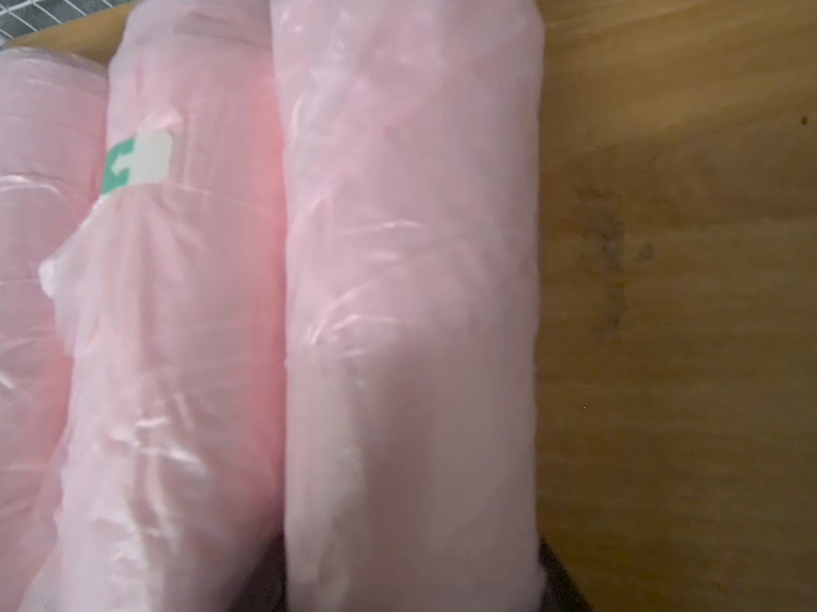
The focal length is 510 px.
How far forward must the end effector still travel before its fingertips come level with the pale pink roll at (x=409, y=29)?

2.7 cm

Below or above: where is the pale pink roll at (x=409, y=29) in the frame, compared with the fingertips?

above

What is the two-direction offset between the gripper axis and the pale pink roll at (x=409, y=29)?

left by 0.2 cm; up by 8.3 cm

